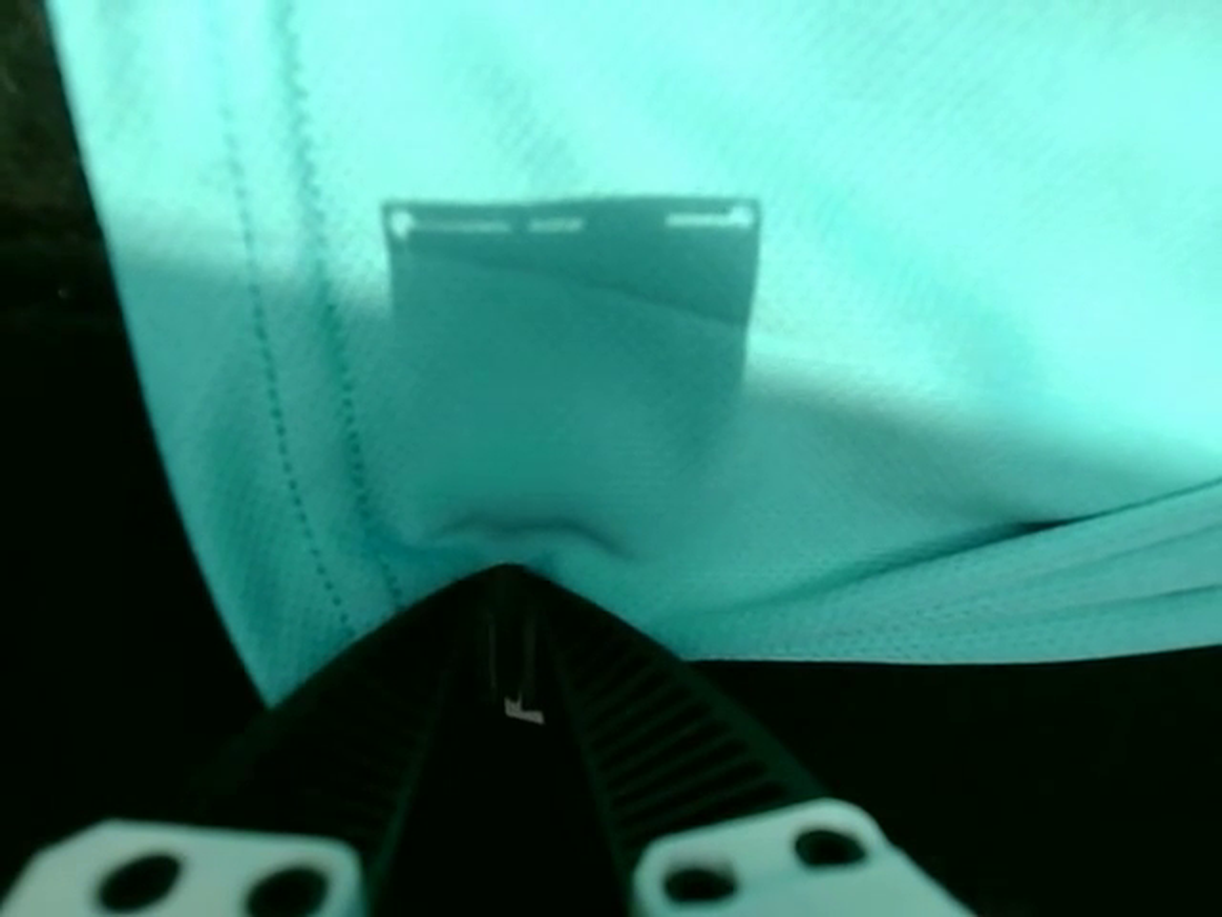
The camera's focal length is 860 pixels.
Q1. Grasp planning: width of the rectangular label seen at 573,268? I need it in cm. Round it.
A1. 5 centimetres

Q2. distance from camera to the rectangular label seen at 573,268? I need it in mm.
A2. 108 millimetres

